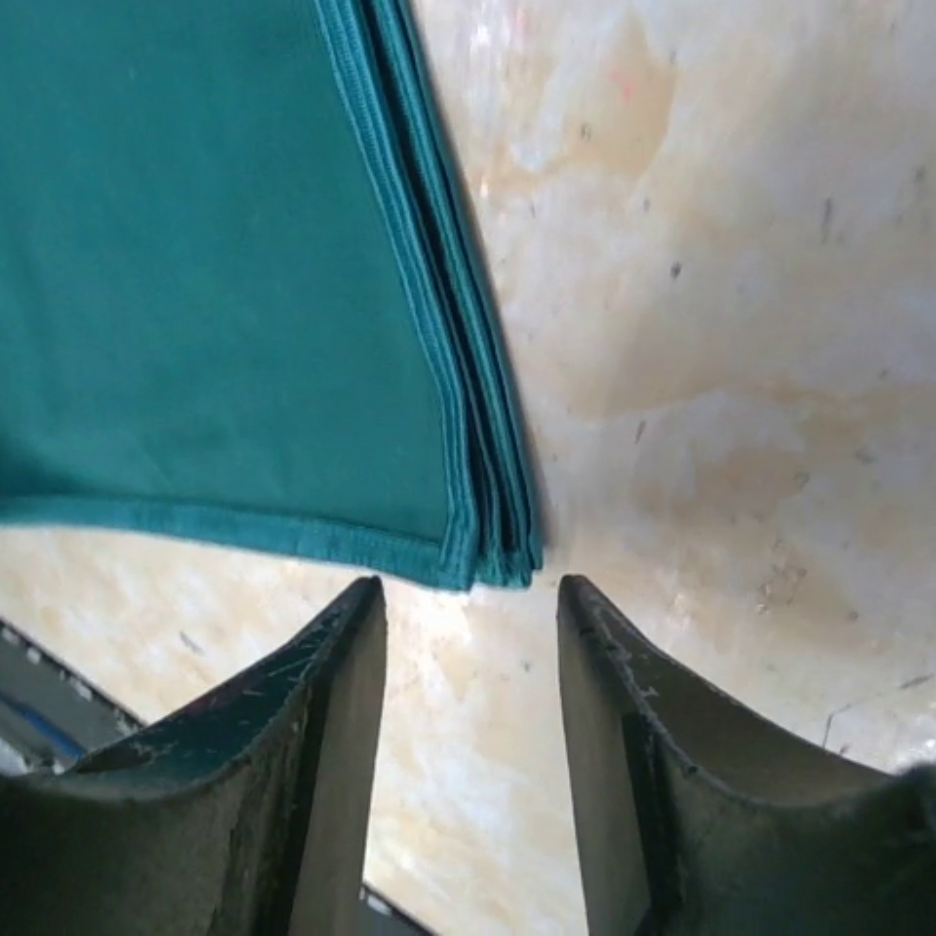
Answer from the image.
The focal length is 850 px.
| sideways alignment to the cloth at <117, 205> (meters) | 0.080 to the left |
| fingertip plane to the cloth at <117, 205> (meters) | 0.087 |
